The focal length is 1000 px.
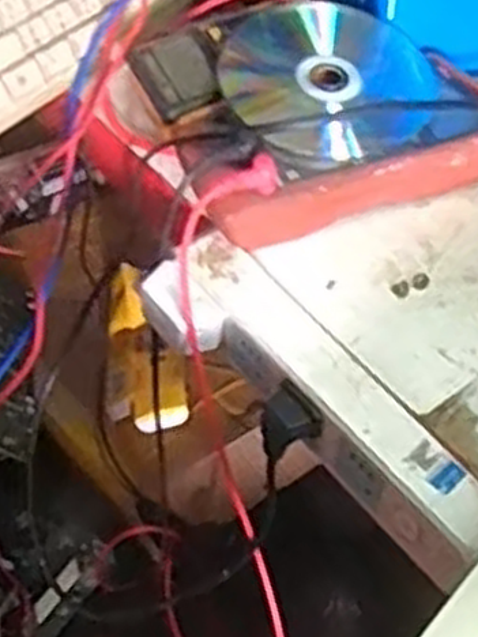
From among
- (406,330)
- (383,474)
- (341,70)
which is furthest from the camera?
(341,70)

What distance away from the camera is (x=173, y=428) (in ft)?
2.561

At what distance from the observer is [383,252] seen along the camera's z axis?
51.5cm

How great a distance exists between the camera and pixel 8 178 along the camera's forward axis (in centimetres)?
89.5

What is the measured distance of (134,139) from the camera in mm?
579

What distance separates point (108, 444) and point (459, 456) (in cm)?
39.2

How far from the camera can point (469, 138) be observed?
518mm

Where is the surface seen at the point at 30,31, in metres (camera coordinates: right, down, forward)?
(-0.110, -0.154, 0.560)

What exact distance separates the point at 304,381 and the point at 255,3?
0.791ft

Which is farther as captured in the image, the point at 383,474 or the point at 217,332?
the point at 217,332

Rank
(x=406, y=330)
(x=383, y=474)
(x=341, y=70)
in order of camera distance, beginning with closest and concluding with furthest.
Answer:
(x=383, y=474), (x=406, y=330), (x=341, y=70)

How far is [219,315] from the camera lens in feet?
1.633

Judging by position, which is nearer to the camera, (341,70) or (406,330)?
(406,330)

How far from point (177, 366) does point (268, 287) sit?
0.319 m

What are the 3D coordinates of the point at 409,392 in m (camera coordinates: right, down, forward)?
(0.080, 0.035, 0.460)

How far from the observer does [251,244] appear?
0.516 m

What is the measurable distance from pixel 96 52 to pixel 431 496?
1.080 ft

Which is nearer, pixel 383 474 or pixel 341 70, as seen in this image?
pixel 383 474

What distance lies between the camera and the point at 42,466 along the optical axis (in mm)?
828

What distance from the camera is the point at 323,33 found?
54.4cm

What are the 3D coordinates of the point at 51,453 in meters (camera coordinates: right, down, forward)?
(-0.148, 0.109, 0.828)

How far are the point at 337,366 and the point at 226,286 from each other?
7.2 cm

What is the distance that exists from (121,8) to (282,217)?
0.176m
